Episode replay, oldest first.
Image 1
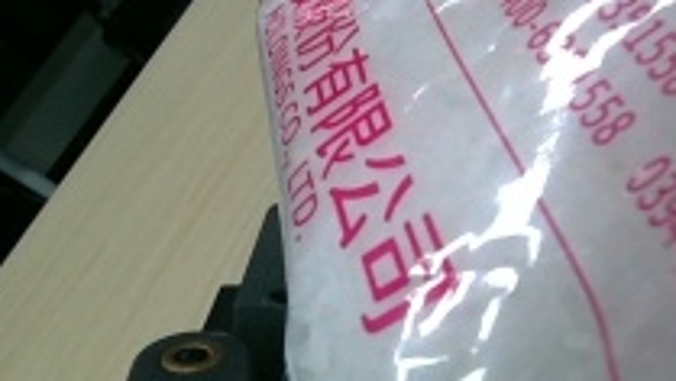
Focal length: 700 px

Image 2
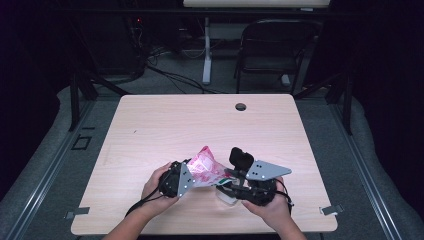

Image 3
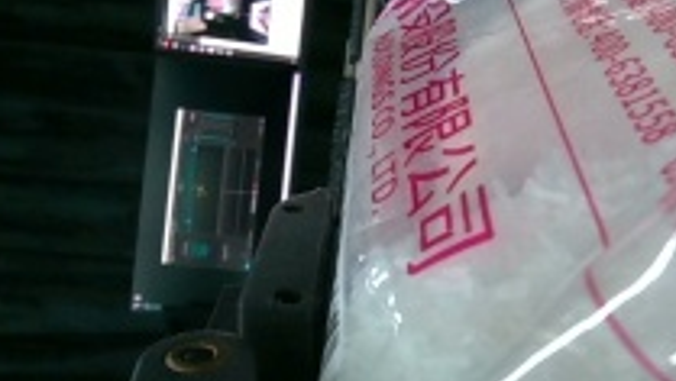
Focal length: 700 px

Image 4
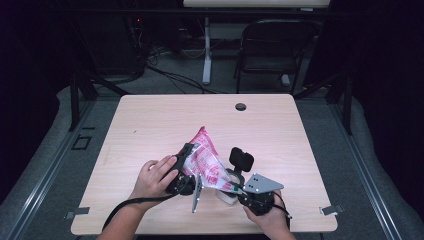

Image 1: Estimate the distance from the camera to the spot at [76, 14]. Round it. about 172 centimetres
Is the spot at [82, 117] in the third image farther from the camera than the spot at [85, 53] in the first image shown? yep
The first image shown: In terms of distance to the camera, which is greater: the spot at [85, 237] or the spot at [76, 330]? the spot at [85, 237]
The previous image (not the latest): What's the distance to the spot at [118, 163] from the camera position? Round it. about 212 centimetres
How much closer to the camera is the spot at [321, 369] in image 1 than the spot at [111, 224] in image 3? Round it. 203 centimetres
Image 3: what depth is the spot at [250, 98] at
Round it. about 187 centimetres
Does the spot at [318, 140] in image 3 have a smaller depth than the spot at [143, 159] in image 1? nope
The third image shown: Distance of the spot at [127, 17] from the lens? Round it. about 212 centimetres
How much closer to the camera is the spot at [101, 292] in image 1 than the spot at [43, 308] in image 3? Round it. 175 centimetres
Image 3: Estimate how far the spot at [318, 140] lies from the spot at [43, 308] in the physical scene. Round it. about 99 centimetres
